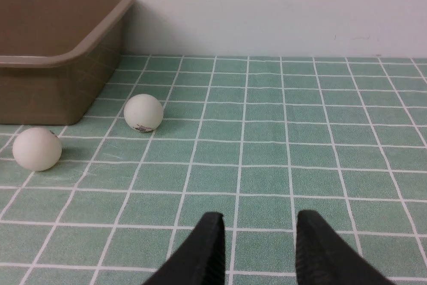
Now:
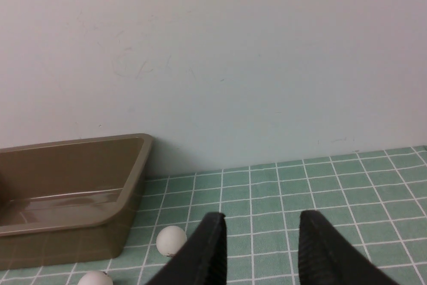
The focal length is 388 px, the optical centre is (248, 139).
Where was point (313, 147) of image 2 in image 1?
[328, 43]
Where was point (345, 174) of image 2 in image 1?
[363, 76]
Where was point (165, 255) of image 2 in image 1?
[135, 127]
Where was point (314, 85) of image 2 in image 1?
out of view
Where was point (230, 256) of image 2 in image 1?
[214, 140]
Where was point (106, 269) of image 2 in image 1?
[58, 135]
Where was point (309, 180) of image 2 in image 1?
[318, 77]
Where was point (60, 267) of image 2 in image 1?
[1, 127]
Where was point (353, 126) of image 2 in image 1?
[380, 22]
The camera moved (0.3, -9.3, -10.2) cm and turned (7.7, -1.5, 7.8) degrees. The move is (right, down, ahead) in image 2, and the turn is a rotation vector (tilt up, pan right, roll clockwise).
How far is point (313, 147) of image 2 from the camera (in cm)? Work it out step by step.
In image 1: (328, 43)
Lens distortion: small
With the camera's turn undone = (328, 43) rotated by (-7.7, 1.5, -7.8) degrees = (326, 86)
Shift in y = 86 - 147 = -61 px
Pixels from centre = 86 - 139 = -53 px
Depth = (focal length * move down - pixels from centre * move ahead) / shift = (388 * (-9.3) - (-53) * (-10.2)) / (-61) = (-3608.4 - 540.6) / (-61) = -4149 / (-61) = 68.0 cm
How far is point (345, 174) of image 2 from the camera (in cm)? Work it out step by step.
In image 1: (363, 76)
Lens distortion: small
With the camera's turn undone = (363, 76) rotated by (-7.7, 1.5, -7.8) degrees = (366, 113)
Shift in y = 113 - 174 = -61 px
Pixels from centre = 113 - 139 = -26 px
Depth = (focal length * move down - pixels from centre * move ahead) / shift = (388 * (-9.3) - (-26) * (-10.2)) / (-61) = (-3608.4 - 265.2) / (-61) = -3873.6 / (-61) = 63.5 cm
